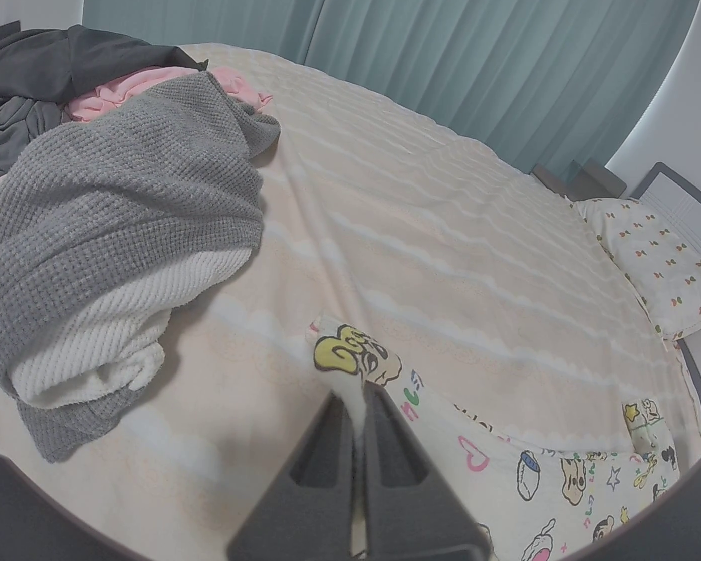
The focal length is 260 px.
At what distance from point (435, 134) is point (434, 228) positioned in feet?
1.730

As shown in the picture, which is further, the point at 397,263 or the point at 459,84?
the point at 459,84

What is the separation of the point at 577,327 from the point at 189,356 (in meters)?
0.408

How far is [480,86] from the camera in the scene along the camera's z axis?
905 millimetres

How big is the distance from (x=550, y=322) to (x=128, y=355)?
0.363 meters

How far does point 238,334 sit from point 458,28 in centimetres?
134.0

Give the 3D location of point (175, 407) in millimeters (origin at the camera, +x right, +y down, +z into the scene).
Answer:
(-84, 63, 106)

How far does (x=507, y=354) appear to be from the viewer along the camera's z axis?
0.657 ft

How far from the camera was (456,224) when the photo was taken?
0.315 meters

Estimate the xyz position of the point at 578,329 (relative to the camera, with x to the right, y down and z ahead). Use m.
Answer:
(0.298, 0.072, 0.270)

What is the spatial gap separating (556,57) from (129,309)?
5.150 ft

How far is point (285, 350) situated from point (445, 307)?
0.444ft

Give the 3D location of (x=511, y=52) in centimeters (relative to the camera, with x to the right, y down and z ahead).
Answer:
(71.7, -98.5, 75.4)

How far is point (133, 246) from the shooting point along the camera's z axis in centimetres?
8.8

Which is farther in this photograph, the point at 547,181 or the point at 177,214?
the point at 547,181

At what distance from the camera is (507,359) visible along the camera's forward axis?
197 mm

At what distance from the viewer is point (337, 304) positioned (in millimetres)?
174

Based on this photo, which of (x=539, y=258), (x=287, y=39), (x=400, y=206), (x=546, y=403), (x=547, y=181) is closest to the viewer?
(x=546, y=403)

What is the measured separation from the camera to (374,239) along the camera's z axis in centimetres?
23.6

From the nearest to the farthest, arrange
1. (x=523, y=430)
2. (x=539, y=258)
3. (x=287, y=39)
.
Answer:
(x=523, y=430) < (x=539, y=258) < (x=287, y=39)

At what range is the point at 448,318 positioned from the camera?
205mm

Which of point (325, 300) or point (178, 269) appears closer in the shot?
point (178, 269)

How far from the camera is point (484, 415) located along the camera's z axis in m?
0.157
